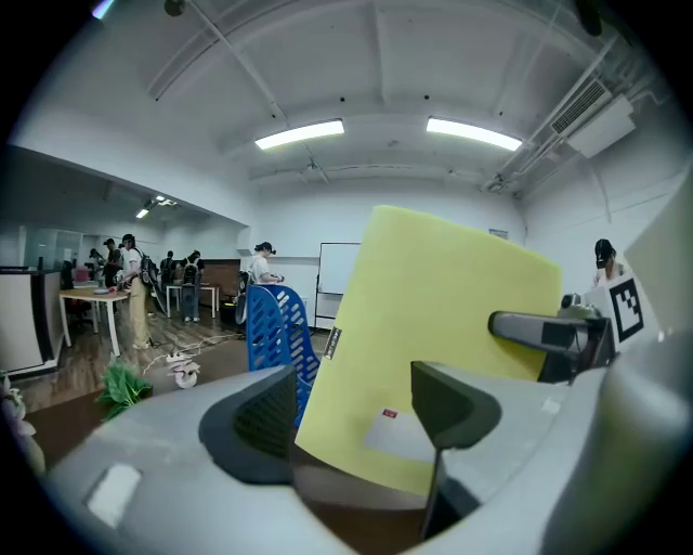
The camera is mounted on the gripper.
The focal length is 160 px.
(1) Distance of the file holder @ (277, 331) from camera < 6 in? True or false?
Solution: False
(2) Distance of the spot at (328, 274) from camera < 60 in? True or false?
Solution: False
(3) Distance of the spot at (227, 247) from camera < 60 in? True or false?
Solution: False
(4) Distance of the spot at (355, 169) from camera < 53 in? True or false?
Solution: False
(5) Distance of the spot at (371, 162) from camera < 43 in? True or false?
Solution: False
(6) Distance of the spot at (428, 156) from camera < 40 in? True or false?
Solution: False
